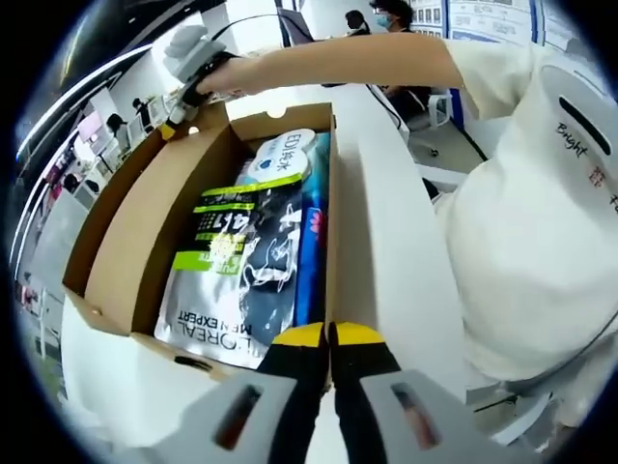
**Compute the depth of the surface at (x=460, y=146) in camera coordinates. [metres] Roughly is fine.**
1.47 metres

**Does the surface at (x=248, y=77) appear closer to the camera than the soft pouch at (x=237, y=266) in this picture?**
no

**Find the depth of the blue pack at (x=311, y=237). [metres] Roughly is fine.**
0.16 metres

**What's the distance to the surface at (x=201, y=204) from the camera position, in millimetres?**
184 millimetres

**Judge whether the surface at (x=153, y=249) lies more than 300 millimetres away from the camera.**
no

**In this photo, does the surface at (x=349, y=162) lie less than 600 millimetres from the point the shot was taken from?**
yes

